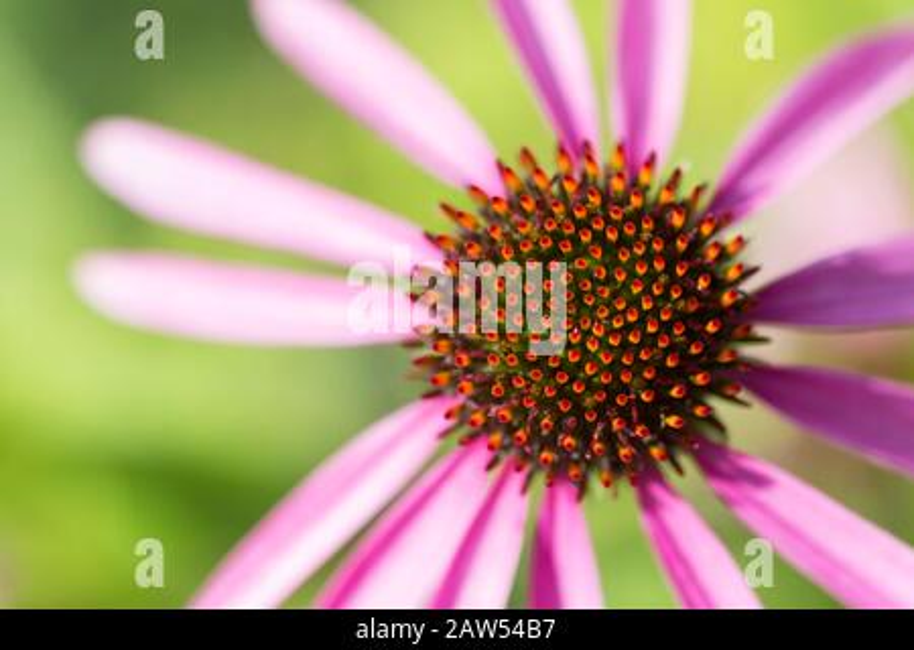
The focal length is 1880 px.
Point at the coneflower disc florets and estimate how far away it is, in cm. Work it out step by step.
Location: (610, 321)
Edges: (561, 472), (622, 151)
Apparent size = √((622 - 561)² + (472 - 151)²) = 327 px
True size ≈ 3.0 cm
Depth = focal length × true size / apparent size = 1880 × 3.0 / 327 = 17.2 cm
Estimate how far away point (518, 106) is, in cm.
23.5
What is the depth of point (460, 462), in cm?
18.2
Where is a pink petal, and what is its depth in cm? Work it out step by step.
Location: (238, 196)
Edges: (84, 147), (437, 256)
Apparent size = √((437 - 84)² + (256 - 147)²) = 369 px
True size ≈ 3.7 cm
Depth = focal length × true size / apparent size = 1880 × 3.7 / 369 = 18.9 cm
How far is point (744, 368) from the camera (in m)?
0.177
